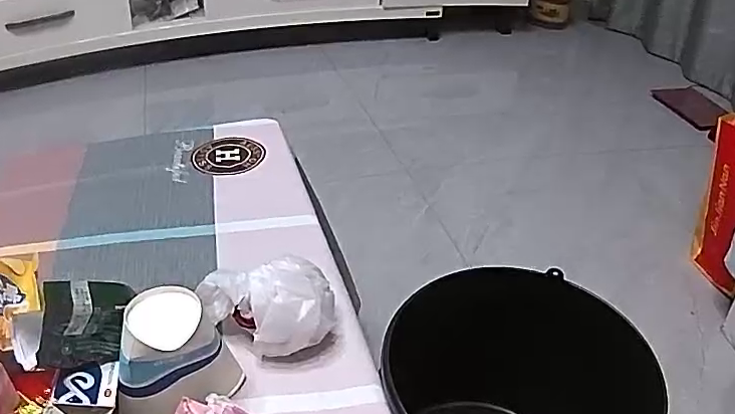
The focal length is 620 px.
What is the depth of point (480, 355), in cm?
57.1
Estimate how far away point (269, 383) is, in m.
0.444
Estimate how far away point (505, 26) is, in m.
2.206
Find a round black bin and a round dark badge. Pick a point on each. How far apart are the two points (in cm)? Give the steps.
Round black bin: at (512, 374), depth ≈ 58.2 cm
Round dark badge: at (227, 156), depth ≈ 68.1 cm
Gap in the image plane ≈ 37.3 cm
Depth gap = 68.1 - 58.2 = 9.9 cm
Distance = √(gap in the image plane² + depth gap²) = √(37.3² + 9.9²) = 38.6 cm
